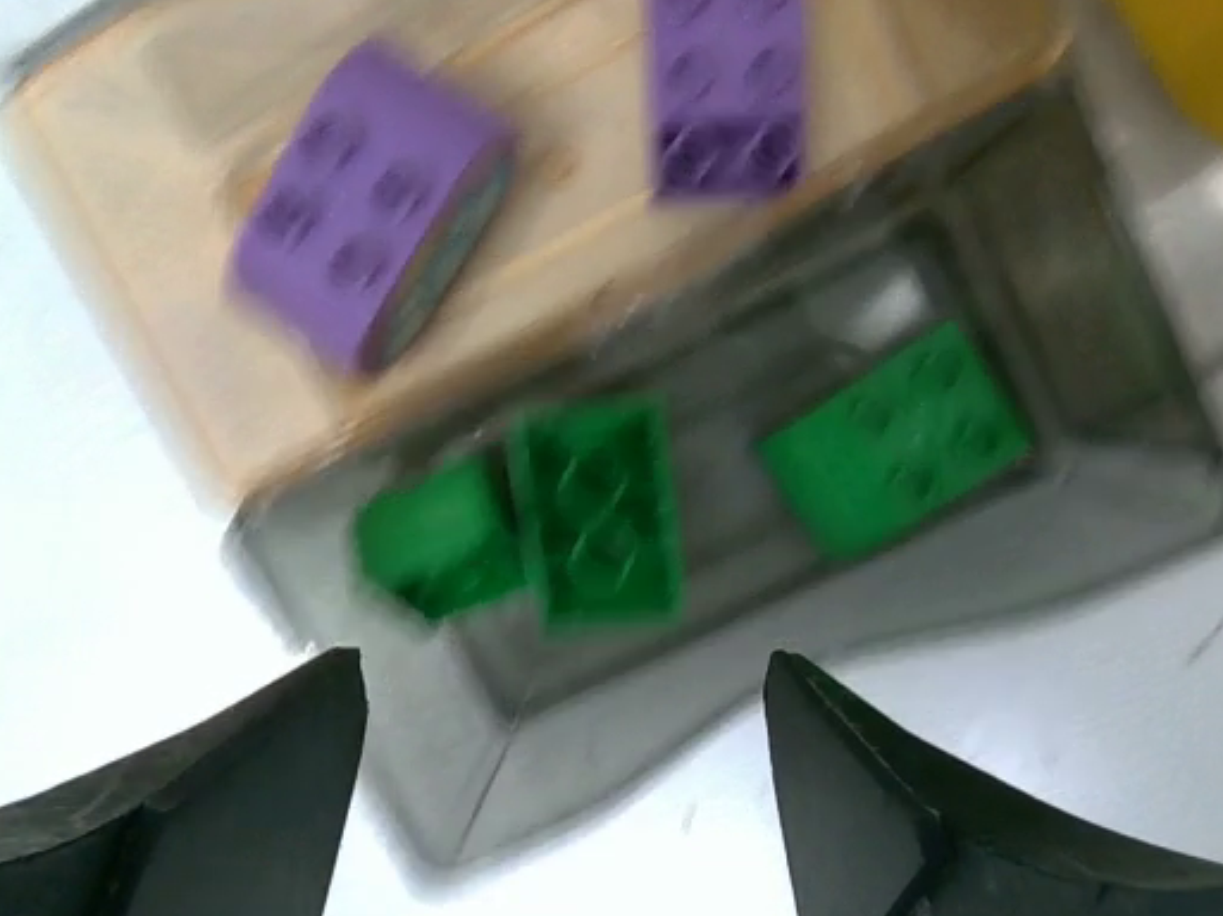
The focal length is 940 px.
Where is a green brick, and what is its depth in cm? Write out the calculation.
Location: (923, 430)
Edge pixels: (798, 512), (998, 382)
Apparent span = sqrt((998 - 798)^2 + (512 - 382)^2) = 239 px
Actual span: about 4.8 cm
Depth = focal length * actual span / apparent span = 940 * 4.8 / 239 = 18.9 cm
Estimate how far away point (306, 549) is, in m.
0.184
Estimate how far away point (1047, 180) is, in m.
0.162
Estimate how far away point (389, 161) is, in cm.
17.7
